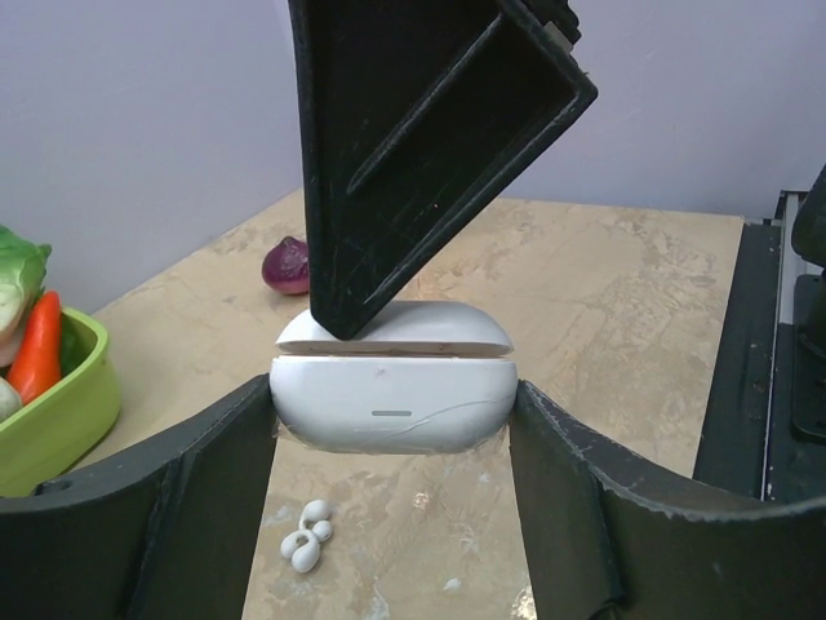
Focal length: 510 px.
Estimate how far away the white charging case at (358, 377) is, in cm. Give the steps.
Real size: about 6.4 cm
Endpoints: (270, 377), (516, 377)
Size in the image = 516 - 270 = 246 px
Depth = focal length * real size / size in the image = 510 * 6.4 / 246 = 13.3 cm
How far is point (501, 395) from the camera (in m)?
0.129
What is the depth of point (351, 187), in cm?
11.3
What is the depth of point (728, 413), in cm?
36.0
